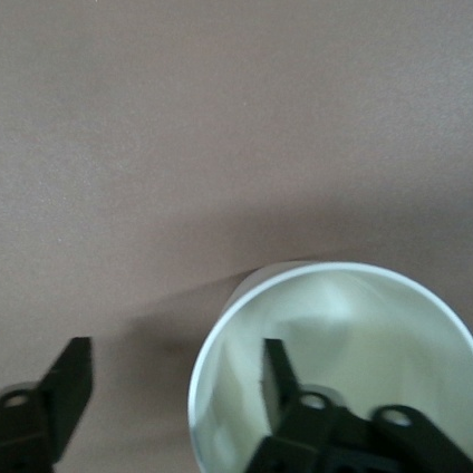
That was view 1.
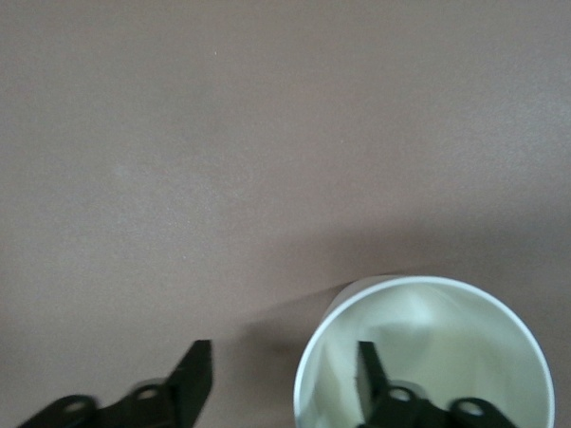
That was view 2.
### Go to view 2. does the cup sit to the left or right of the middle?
right

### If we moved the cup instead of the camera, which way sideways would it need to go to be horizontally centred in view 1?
left

